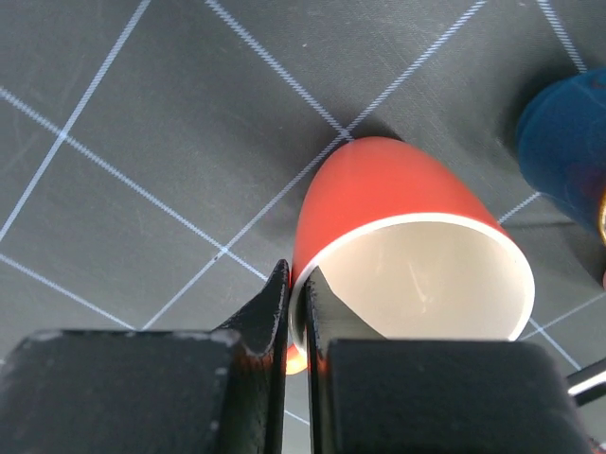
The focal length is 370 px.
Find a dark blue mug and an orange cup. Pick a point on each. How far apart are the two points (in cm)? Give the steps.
Dark blue mug: at (561, 139), depth ≈ 15.4 cm
Orange cup: at (404, 245), depth ≈ 19.0 cm
Gap across the image ≈ 7.3 cm
Depth gap = 19.0 − 15.4 = 3.6 cm
Total distance = √(gap across the image² + depth gap²) = √(7.3² + 3.6²) = 8.1 cm
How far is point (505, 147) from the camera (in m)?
0.20
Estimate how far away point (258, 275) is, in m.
0.25
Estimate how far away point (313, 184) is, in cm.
17.8
